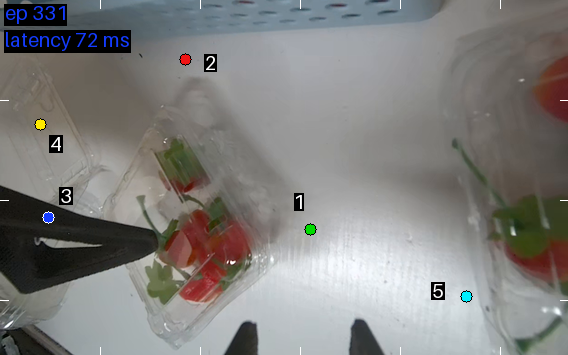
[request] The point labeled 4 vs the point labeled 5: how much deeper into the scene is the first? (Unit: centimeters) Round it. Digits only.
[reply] 16
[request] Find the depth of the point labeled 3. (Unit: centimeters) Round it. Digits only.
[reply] 15
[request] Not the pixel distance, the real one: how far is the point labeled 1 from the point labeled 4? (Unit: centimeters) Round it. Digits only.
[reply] 28
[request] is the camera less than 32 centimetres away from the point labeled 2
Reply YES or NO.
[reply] YES
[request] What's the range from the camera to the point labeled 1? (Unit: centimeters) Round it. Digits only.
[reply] 17
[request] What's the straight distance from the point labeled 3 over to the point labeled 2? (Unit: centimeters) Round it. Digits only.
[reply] 11
